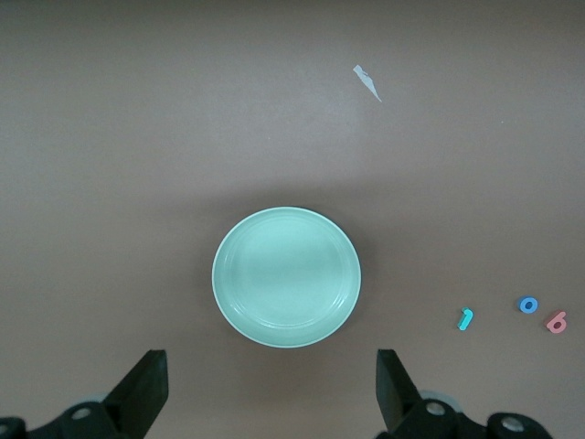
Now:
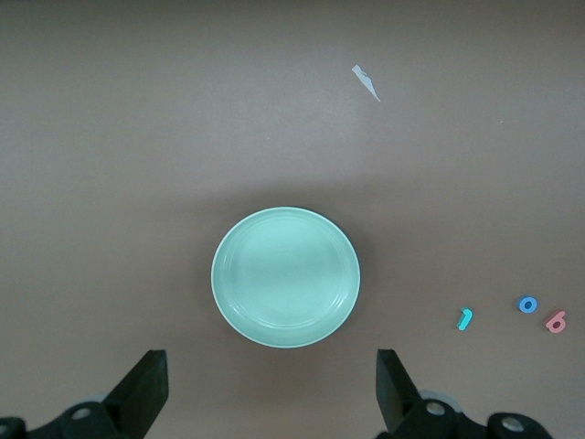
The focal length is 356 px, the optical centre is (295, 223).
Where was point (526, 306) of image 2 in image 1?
[527, 307]
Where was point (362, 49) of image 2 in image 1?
[363, 50]
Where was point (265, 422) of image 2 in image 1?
[265, 423]
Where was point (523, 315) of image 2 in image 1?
[524, 315]
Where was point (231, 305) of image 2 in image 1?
[232, 305]
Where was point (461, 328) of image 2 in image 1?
[461, 329]
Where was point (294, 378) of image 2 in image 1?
[295, 378]
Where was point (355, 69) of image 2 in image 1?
[356, 69]
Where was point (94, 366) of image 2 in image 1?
[95, 366]
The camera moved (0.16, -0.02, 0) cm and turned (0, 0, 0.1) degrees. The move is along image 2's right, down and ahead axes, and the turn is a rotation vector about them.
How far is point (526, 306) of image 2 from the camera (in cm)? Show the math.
Same point in image 1: (527, 307)
Lens distortion: small
With the camera's turn undone = (527, 307) rotated by (0, 0, -0.1) degrees = (527, 307)
Shift in x = 527 - 526 = 1 px, too small to triangulate
Estimated depth ≈ 50.9 cm
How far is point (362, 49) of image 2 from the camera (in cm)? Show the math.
Same point in image 1: (363, 50)
Lens distortion: small
With the camera's turn undone = (363, 50) rotated by (0, 0, -0.1) degrees = (363, 50)
Shift in x = 363 - 362 = 1 px, too small to triangulate
Estimated depth ≈ 44.2 cm
